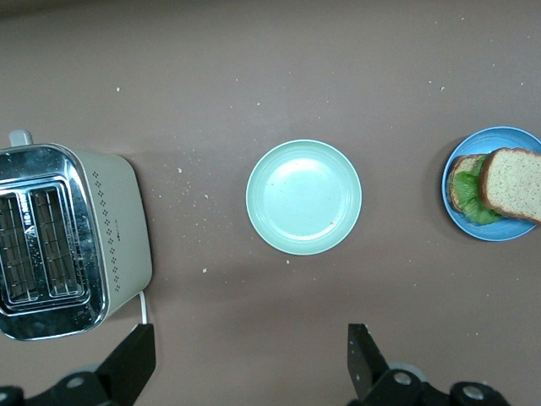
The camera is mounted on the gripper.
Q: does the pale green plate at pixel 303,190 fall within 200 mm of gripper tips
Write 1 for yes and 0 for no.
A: 0
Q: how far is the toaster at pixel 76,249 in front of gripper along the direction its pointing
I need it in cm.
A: about 24.2 cm
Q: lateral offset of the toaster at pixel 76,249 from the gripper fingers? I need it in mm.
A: left by 236 mm
